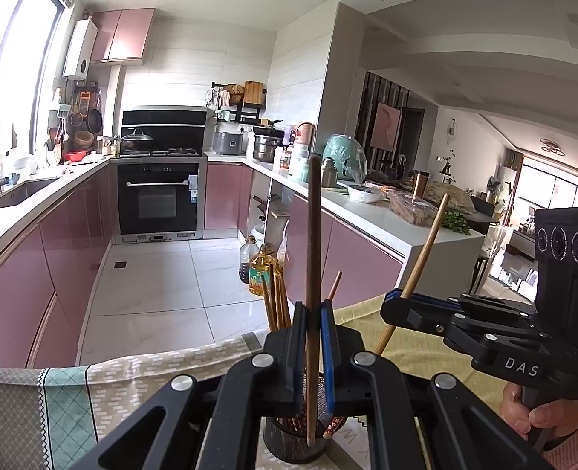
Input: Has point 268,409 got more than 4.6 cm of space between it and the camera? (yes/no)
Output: Yes.
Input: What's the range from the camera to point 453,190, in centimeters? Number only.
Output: 206.7
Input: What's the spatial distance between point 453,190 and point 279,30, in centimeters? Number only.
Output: 251.3
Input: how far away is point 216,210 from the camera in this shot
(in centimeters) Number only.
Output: 238.1
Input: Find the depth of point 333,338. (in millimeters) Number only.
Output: 88
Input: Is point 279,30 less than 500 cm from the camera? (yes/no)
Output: Yes.
